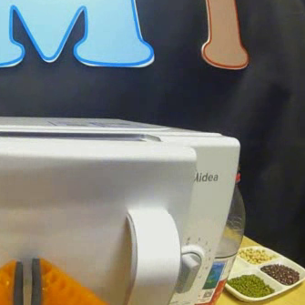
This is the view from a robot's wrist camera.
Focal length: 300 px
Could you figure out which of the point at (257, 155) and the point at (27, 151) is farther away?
The point at (257, 155) is the more distant one.

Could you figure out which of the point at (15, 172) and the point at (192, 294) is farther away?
The point at (192, 294) is the more distant one.

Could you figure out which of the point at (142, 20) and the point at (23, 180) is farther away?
The point at (142, 20) is the more distant one.

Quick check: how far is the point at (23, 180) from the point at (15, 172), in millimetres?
Best guess: 5 mm.

